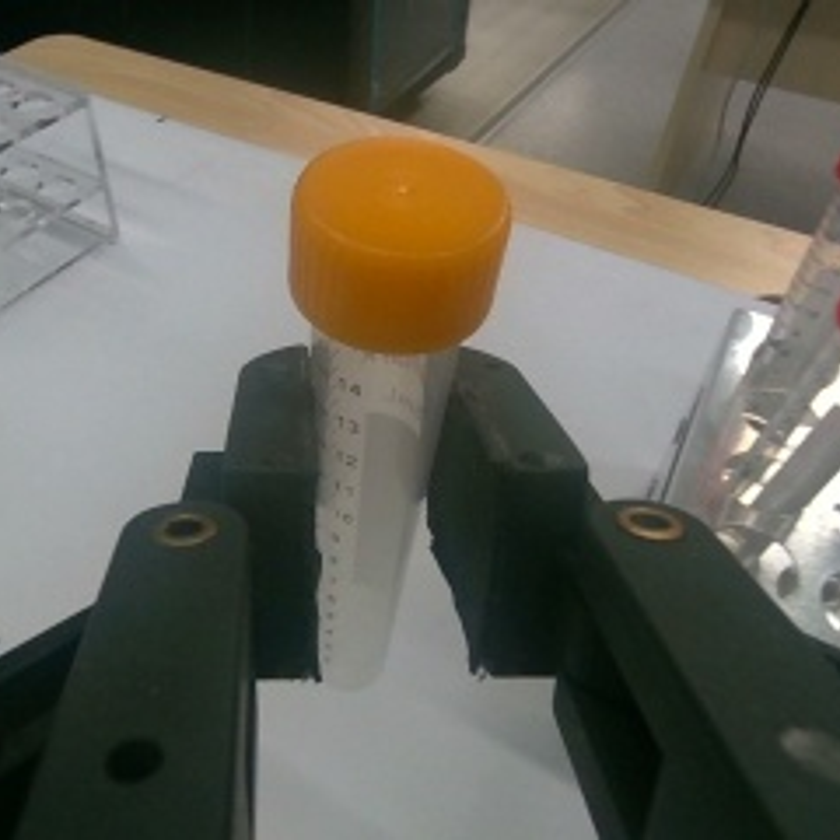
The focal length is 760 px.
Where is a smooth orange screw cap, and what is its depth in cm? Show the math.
Location: (397, 201)
Opposite edges: (400, 138), (400, 351)
Size in the image = 351 - 138 = 213 px
Real size ≈ 2.1 cm
Distance from the camera = focal length * real size / size in the image = 760 * 2.1 / 213 = 7.5 cm
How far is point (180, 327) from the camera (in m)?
0.32
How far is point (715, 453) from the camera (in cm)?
17.7
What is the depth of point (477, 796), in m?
0.19
